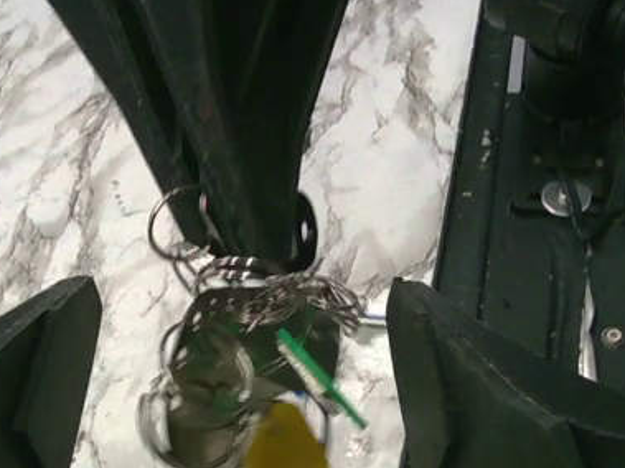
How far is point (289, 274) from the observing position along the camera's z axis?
14.8 cm

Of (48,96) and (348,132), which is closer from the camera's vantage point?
(348,132)

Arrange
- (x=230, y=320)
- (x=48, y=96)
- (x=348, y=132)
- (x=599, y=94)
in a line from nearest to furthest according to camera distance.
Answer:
(x=230, y=320)
(x=599, y=94)
(x=348, y=132)
(x=48, y=96)

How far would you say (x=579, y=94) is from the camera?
430 mm

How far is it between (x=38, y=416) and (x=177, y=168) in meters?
0.053

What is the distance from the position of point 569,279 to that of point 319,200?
179mm

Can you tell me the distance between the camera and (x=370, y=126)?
512 millimetres

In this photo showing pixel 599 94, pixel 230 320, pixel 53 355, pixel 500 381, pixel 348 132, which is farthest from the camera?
pixel 348 132

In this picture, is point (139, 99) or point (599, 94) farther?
point (599, 94)

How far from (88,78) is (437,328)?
59.5 centimetres

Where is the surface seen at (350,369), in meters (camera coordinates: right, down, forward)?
(0.023, 0.085, 0.409)

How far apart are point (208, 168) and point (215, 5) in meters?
0.031

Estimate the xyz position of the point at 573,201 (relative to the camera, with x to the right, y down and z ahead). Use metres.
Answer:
(0.167, -0.021, 0.425)

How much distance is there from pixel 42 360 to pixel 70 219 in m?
0.446

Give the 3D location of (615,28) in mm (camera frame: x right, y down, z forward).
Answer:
(166, -113, 360)

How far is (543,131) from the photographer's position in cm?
46.2

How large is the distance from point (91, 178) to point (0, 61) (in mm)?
244

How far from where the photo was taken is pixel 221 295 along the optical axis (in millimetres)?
139

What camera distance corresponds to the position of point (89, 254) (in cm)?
50.5

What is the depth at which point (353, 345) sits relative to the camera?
1.366ft

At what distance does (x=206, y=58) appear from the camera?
0.113 meters

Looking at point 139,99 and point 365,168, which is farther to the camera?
point 365,168

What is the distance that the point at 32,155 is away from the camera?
58.5cm
